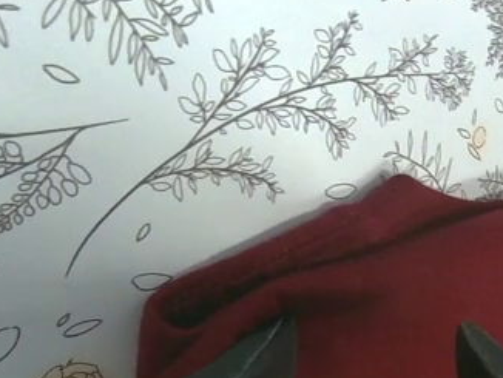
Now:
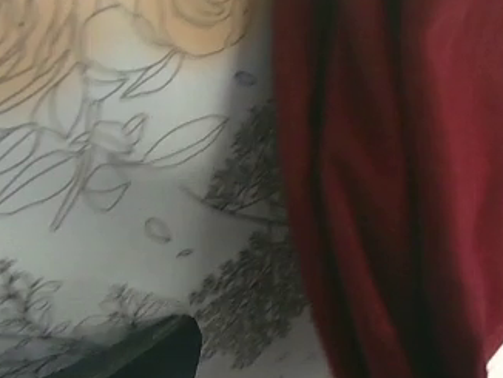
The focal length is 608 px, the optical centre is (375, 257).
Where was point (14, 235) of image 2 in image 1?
out of view
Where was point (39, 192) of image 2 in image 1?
out of view
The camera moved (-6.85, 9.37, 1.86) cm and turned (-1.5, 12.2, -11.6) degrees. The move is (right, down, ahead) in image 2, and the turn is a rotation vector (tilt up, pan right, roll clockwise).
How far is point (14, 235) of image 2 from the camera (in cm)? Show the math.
Same point in image 1: out of view, so can't triangulate
Estimated depth ≈ 10.3 cm
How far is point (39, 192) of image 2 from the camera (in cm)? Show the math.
Same point in image 1: out of view, so can't triangulate
Estimated depth ≈ 10.3 cm
